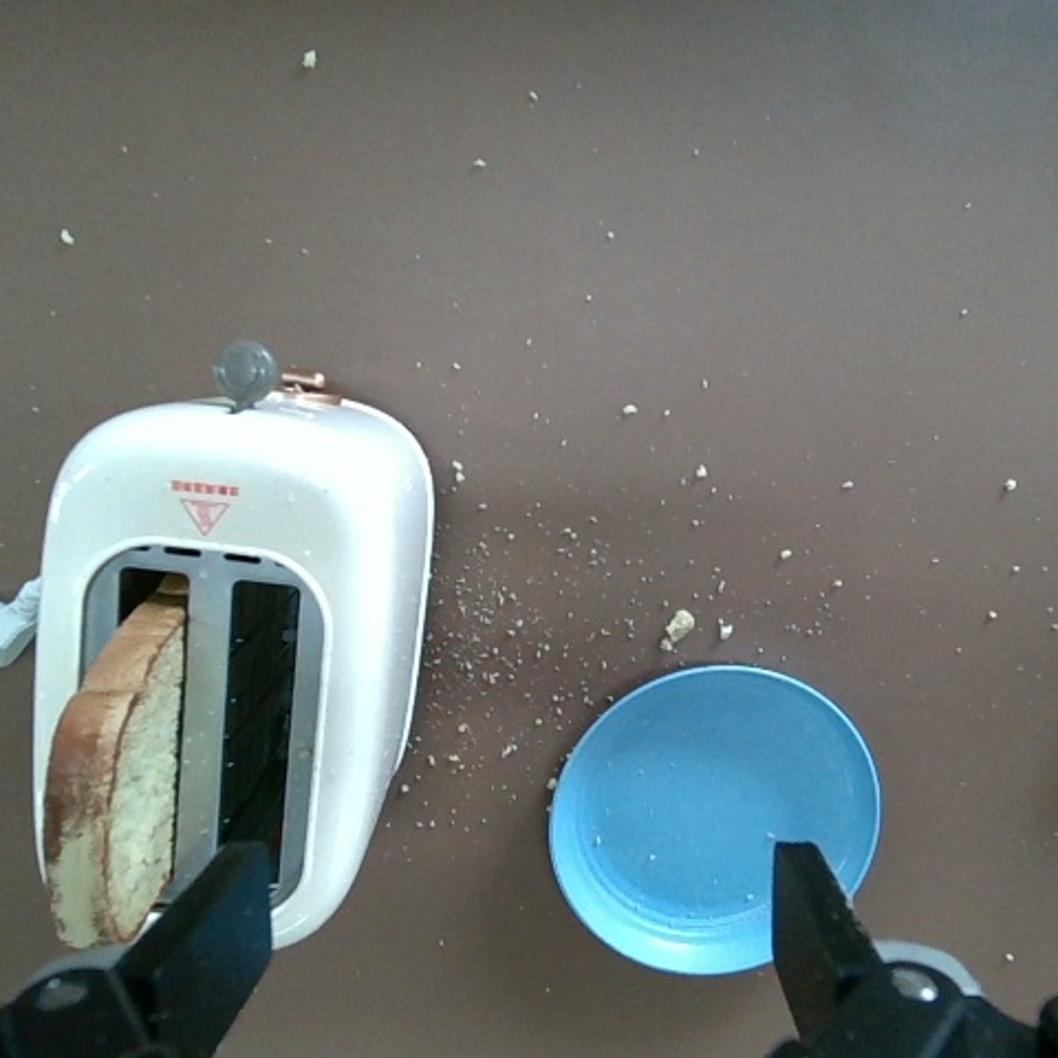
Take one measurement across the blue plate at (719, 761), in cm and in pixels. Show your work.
Physical size ~ 19.6 cm
Edges: (585, 920), (839, 712)
Size in pixels = sqrt((839 - 585)**2 + (920 - 712)**2) = 328 px
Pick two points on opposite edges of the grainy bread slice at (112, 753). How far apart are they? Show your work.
Physical size ~ 10.3 cm
Edges: (102, 941), (120, 627)
Size in pixels = sqrt((120 - 102)**2 + (941 - 627)**2) = 315 px
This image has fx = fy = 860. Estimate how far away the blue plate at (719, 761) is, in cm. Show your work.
Distance from the camera = focal length * physical size / size in pixels = 860 * 19.6 / 328 = 51.4 cm
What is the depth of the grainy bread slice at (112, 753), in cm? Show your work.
Distance from the camera = focal length * physical size / size in pixels = 860 * 10.3 / 315 = 28.1 cm
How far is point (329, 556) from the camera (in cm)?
31.7
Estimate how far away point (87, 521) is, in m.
0.31
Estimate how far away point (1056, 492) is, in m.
0.51
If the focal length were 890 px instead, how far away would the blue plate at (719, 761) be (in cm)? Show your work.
Distance from the camera = focal length * physical size / size in pixels = 890 * 19.6 / 328 = 53.2 cm
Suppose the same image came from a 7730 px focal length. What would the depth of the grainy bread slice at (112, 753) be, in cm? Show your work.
Distance from the camera = focal length * physical size / size in pixels = 7730 * 10.3 / 315 = 252.8 cm
